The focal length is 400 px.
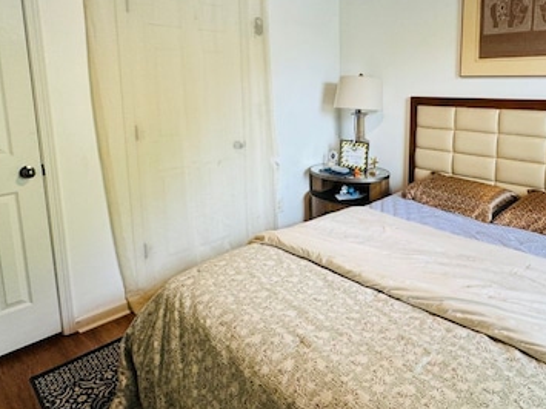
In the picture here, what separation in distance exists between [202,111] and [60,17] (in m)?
0.92

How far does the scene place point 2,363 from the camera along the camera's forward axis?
8.09ft

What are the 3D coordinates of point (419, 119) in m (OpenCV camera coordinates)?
(1.13, -0.66, 2.86)

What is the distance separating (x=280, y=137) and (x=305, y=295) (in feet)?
6.24

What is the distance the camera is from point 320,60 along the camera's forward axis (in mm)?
3295

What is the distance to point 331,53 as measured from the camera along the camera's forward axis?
3351 mm

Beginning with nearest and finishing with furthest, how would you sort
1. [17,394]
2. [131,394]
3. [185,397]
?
1. [185,397]
2. [131,394]
3. [17,394]

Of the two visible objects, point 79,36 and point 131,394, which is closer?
point 131,394

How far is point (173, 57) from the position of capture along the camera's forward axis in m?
2.52

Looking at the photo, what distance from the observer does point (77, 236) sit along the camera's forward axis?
99.4 inches

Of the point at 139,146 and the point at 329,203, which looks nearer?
the point at 139,146

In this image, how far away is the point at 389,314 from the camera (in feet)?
4.52

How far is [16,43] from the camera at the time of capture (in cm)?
212

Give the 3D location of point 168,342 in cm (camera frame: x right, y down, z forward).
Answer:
(-36, 48, 164)

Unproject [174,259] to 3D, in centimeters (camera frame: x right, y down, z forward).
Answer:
(-62, 33, 286)

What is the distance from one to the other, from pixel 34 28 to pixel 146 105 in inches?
25.9

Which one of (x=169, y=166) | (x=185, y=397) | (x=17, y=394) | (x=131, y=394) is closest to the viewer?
(x=185, y=397)

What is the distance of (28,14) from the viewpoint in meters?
2.11

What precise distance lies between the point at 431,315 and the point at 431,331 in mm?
92

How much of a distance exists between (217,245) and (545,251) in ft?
6.85

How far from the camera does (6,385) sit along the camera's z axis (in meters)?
2.31

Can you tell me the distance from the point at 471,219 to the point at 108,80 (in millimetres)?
2241

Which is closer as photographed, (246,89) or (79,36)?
(79,36)
